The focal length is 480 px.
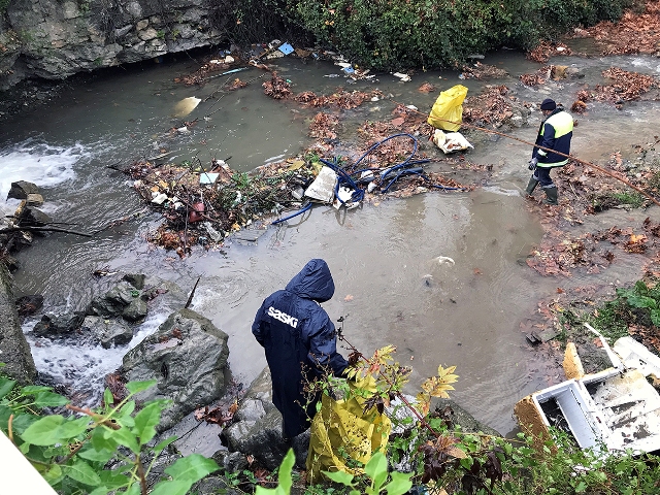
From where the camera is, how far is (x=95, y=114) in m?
10.5

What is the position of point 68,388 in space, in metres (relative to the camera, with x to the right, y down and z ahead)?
(-2.91, 1.57, 5.34)

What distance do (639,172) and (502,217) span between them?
101 inches

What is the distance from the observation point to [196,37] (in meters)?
12.3

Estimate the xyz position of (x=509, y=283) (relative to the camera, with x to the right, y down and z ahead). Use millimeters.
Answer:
(2322, 459, 6180)

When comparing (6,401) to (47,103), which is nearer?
(6,401)

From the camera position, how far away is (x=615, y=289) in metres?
5.89

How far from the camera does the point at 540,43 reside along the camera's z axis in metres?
12.3

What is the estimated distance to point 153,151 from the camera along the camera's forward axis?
30.4 feet

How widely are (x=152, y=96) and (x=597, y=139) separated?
949 centimetres

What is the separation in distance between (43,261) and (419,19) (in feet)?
29.6

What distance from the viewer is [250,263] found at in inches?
270

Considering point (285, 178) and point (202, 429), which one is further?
point (285, 178)

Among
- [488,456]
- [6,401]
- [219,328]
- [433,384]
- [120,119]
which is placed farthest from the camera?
[120,119]

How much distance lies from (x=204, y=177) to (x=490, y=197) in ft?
15.6

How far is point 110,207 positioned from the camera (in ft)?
26.2

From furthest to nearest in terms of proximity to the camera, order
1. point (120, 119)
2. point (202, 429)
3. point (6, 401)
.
point (120, 119)
point (202, 429)
point (6, 401)

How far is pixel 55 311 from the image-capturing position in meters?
6.27

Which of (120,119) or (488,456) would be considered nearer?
(488,456)

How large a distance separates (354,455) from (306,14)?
11.0 m

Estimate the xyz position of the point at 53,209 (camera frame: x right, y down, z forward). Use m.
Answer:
(-4.62, -0.63, 7.99)

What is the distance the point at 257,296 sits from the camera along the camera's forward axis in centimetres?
636

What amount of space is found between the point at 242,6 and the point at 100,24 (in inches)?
135
